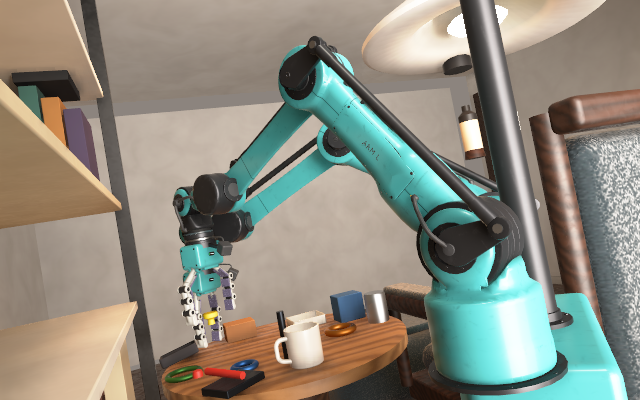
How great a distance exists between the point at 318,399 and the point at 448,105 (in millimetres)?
5826

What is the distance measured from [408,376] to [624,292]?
1005 millimetres

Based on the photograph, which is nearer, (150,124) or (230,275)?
(230,275)

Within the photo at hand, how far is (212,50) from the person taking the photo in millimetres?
3668

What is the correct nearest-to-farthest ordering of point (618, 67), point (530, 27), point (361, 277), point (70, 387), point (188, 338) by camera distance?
point (70, 387), point (530, 27), point (618, 67), point (188, 338), point (361, 277)

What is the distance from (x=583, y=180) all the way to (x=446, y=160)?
45.8 centimetres

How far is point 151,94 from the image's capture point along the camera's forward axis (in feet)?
14.59

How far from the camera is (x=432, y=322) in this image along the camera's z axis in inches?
22.85

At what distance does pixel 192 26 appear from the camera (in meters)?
3.20

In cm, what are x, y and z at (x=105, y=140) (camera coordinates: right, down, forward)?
(-80.2, -22.2, 169.3)

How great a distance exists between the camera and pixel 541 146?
1106 millimetres

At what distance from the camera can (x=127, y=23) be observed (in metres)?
2.99

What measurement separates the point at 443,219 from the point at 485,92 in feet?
0.93

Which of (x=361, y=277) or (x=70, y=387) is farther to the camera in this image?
(x=361, y=277)

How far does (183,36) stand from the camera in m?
3.33

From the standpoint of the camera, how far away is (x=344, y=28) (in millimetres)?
3708

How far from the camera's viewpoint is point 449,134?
642.9 centimetres

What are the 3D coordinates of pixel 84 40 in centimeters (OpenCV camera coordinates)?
(-162.0, -109.7, 311.5)

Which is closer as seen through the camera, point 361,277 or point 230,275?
point 230,275

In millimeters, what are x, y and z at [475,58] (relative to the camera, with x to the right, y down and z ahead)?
(253, -231, 738)

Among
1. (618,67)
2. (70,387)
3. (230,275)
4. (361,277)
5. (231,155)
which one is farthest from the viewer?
(361,277)

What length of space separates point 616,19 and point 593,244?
153.39 inches

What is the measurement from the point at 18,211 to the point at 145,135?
411.4cm
